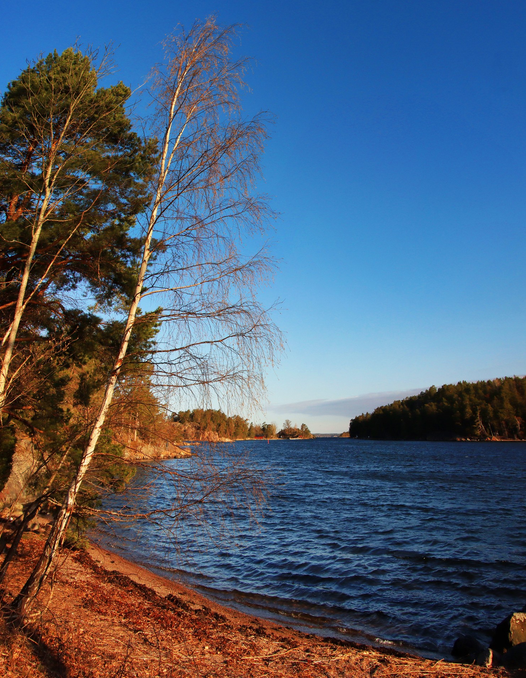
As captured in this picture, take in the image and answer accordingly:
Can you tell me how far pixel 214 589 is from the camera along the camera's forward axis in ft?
39.9

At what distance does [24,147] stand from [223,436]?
7699mm

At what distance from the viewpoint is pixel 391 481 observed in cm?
3926

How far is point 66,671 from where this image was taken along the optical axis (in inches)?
181

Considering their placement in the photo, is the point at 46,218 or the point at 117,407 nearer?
the point at 117,407

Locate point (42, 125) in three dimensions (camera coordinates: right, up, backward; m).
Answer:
(-3.69, 3.56, -7.31)

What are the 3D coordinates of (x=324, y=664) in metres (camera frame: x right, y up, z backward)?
(0.97, -5.13, -6.69)

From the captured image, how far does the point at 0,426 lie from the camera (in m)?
8.48

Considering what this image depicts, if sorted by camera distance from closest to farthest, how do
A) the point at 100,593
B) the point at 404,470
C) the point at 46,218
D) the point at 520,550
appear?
the point at 46,218
the point at 100,593
the point at 520,550
the point at 404,470

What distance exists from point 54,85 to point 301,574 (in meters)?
13.8

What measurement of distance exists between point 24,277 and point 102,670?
17.4 ft

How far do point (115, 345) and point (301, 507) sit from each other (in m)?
21.0

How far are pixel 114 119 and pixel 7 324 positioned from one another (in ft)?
14.9

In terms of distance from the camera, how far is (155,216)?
5436 millimetres

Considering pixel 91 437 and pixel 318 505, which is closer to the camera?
pixel 91 437

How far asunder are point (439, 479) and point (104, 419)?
4054 centimetres

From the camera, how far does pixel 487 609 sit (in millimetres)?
10594

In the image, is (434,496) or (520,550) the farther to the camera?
(434,496)

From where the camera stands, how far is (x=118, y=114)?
823 centimetres

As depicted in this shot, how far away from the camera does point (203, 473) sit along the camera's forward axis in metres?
4.67

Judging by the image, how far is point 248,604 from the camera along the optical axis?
1105cm

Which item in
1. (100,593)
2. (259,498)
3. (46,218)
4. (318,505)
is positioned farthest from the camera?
(318,505)

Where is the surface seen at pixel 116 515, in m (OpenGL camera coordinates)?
(-1.74, -2.10, -5.12)
